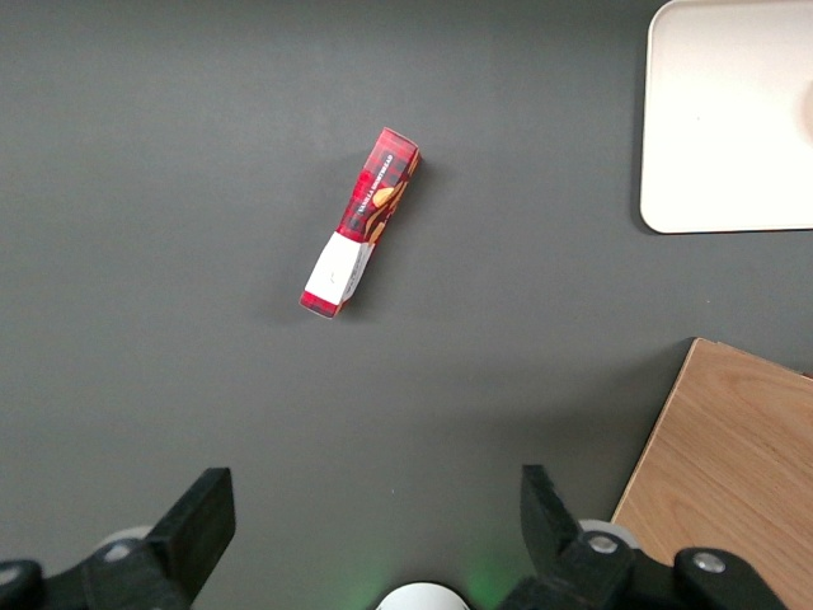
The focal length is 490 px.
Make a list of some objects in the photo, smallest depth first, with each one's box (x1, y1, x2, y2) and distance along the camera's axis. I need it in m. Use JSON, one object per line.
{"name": "red white snack box", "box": [300, 128, 420, 318], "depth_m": 0.520}
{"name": "white tray", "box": [640, 0, 813, 233], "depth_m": 0.588}

